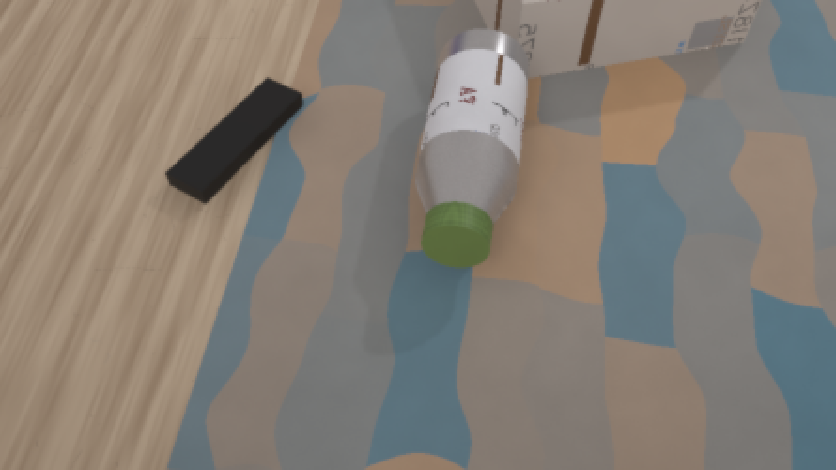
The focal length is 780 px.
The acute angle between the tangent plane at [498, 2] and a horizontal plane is 90°.
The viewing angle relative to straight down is 37°.
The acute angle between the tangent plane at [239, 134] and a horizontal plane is 1°.
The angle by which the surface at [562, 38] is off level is 90°.
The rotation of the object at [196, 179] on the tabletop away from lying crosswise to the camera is 58°.
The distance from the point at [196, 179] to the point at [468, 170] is 133mm.
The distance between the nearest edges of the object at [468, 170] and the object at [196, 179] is 70mm.
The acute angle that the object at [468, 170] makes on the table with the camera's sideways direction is 81°.
